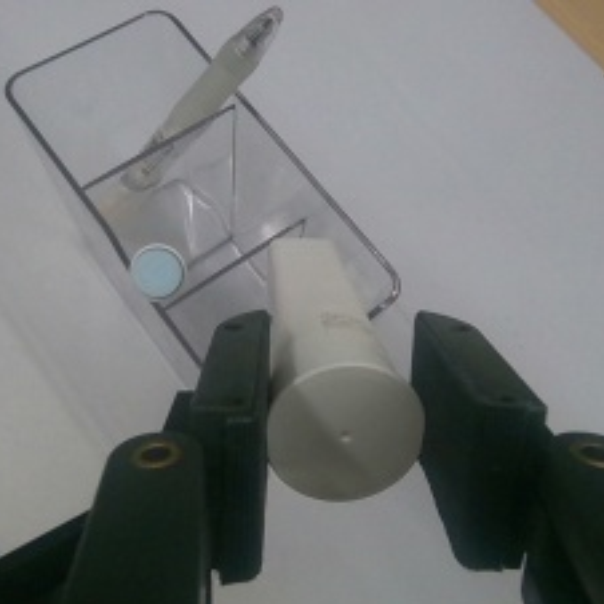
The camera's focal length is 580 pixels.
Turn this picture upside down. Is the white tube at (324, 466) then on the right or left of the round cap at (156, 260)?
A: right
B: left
B: left

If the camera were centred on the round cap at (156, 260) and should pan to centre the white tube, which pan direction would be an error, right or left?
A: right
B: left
B: left

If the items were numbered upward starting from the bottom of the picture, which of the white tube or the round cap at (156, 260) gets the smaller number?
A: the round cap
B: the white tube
B: the white tube

